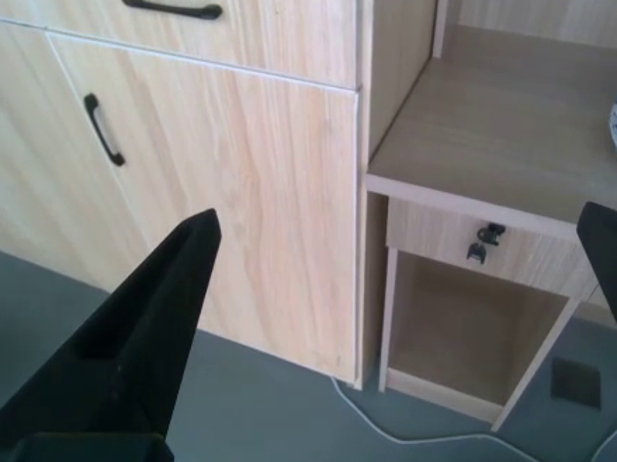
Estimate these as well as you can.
How much greater is the camera distance to the point at [357, 336] than to the point at [134, 136] in millimetres? Just the number.
Answer:
161
Is the point at [235, 257] or is the point at [562, 410] the farther one from the camera?
Answer:
point at [562, 410]
Say how far the point at [418, 441] is from the point at [456, 367]. Answer in millimetres. Just the number.
Answer:
184
